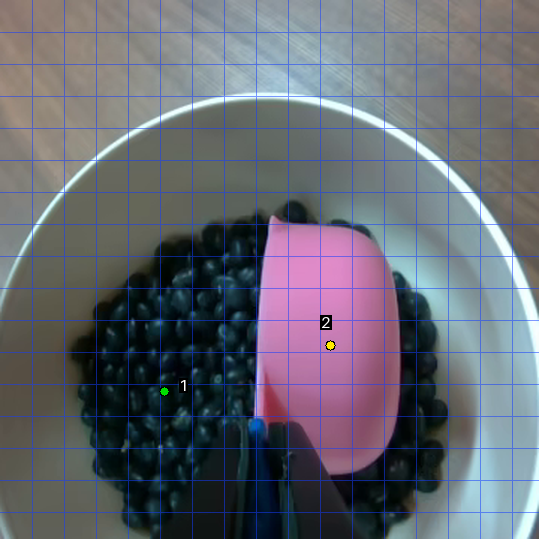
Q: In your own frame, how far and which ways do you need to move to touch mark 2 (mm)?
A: Right: 17 millimeters / up: 1 millimeter / forward: 34 millimeters.
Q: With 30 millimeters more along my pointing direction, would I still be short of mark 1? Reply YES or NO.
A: YES.
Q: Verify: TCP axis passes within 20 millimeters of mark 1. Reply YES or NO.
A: NO.
